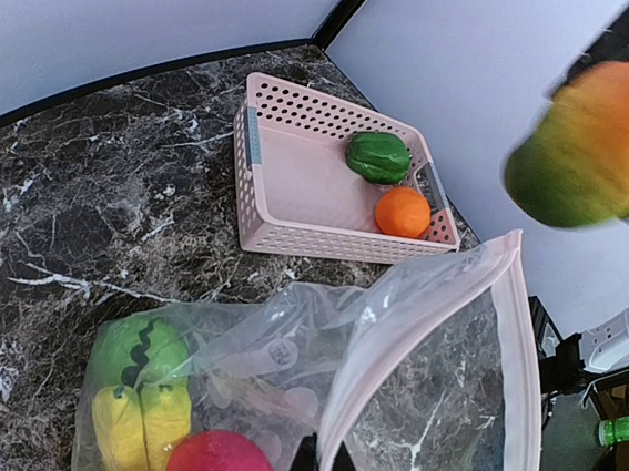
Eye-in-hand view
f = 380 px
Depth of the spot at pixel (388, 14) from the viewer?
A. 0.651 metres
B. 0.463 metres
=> A
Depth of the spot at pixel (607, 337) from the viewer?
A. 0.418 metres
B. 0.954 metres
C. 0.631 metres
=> A
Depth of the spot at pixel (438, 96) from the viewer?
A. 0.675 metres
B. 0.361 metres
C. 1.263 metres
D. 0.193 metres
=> A
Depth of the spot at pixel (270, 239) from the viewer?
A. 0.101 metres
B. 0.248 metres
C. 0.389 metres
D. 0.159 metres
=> C
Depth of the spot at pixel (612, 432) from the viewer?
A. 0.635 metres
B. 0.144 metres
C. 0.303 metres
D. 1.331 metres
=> A
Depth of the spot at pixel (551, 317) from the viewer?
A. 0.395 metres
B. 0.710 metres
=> B
